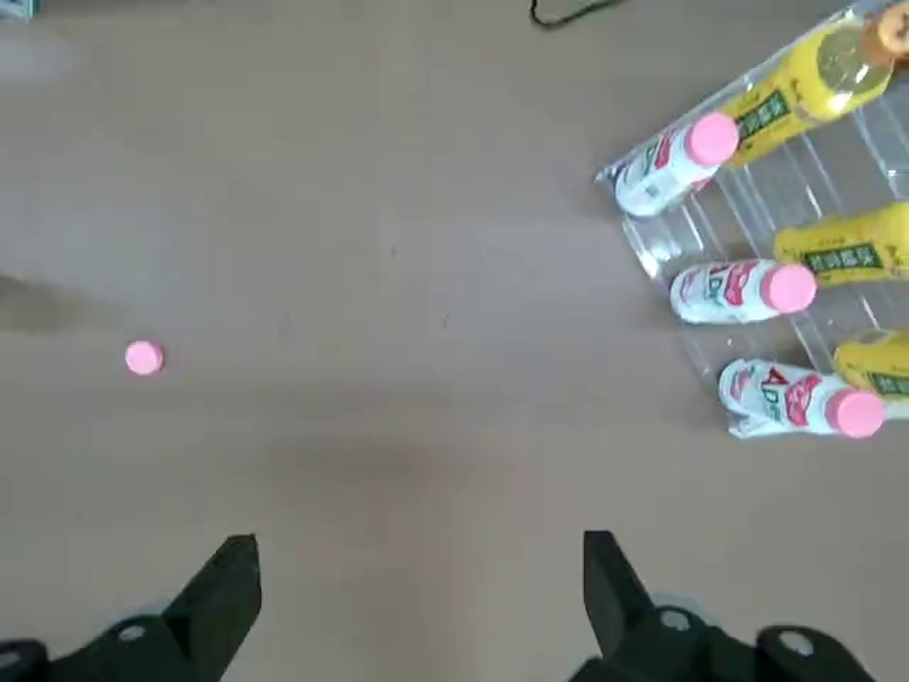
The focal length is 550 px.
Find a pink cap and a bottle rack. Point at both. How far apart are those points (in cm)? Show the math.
Pink cap: at (712, 142), depth ~ 44.7 cm
Bottle rack: at (784, 183), depth ~ 57.9 cm
Offset across the image ~ 13.9 cm
Depth offset = 57.9 - 44.7 = 13.2 cm
Straight-line distance = sqrt(offset across the image**2 + depth offset**2) = sqrt(13.9**2 + 13.2**2) = 19.2 cm
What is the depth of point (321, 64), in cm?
64.0
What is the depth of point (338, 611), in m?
0.68
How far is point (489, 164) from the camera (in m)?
0.64
